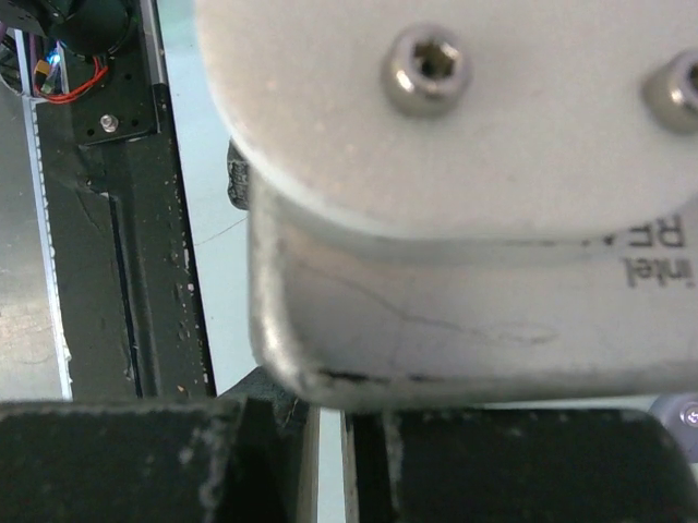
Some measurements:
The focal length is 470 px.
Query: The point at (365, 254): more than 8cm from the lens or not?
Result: No.
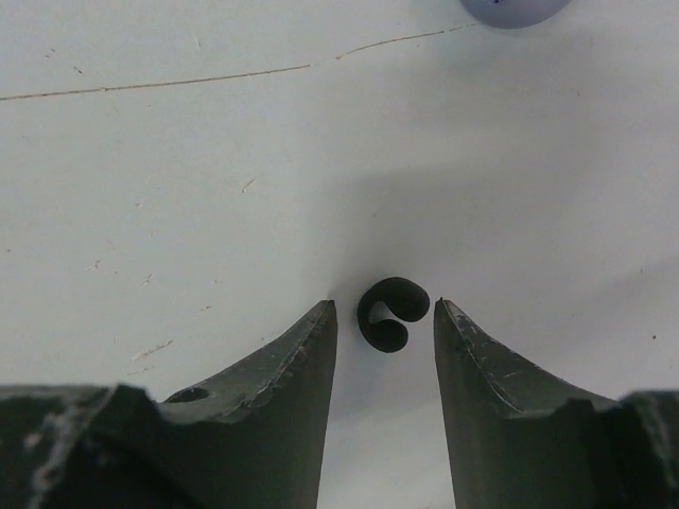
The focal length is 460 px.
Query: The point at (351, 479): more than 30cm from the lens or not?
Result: No.
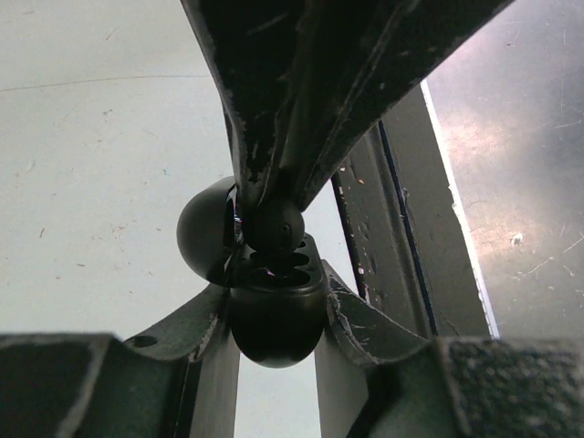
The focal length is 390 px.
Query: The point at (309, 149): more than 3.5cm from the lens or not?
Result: Yes.
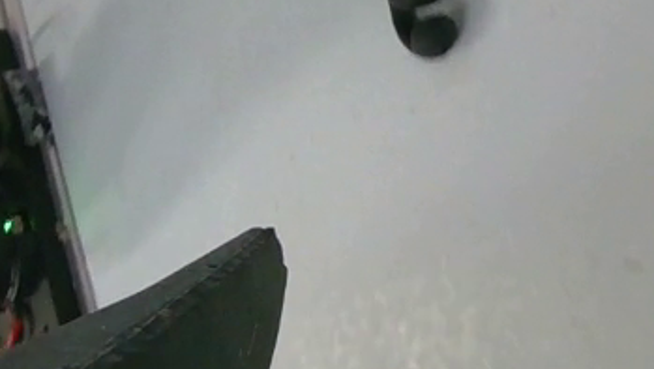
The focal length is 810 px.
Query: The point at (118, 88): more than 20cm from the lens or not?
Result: Yes.
